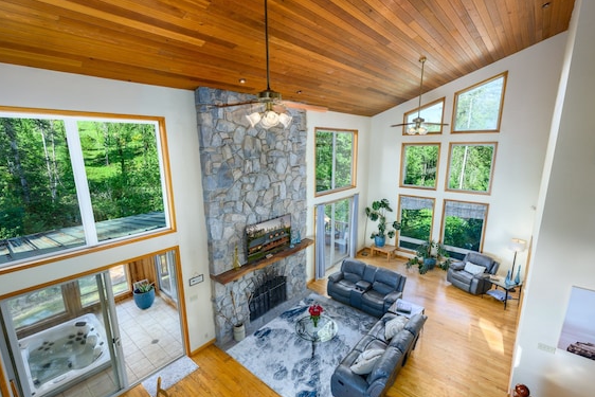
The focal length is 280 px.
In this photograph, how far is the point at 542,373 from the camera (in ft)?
12.3

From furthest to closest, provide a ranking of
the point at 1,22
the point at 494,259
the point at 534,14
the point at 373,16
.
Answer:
the point at 494,259, the point at 534,14, the point at 373,16, the point at 1,22

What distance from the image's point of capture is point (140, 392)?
424 centimetres

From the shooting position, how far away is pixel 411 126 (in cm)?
534

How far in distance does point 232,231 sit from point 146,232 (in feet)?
4.62

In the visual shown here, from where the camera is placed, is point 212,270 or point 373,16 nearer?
point 373,16

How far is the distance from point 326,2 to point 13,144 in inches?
152

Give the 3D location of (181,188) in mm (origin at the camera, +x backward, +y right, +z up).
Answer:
(-4500, -1880, 153)

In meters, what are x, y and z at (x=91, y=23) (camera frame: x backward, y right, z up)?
(-2.58, -1.89, 1.60)

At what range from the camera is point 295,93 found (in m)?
5.54

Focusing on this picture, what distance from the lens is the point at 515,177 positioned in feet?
23.1

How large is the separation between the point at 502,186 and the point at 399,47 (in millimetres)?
5119

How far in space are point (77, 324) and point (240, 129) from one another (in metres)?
4.09

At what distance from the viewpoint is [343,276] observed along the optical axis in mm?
7079

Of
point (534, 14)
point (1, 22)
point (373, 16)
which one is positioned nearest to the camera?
point (1, 22)

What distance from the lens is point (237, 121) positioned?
16.2 feet

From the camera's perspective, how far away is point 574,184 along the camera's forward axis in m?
3.25

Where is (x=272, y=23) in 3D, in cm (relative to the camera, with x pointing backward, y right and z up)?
(-319, -28, 200)

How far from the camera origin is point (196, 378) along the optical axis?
4.49 metres

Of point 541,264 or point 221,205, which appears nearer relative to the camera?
point 541,264

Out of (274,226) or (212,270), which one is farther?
(274,226)

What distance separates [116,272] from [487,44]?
946 cm

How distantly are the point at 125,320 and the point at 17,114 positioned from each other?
4.58m
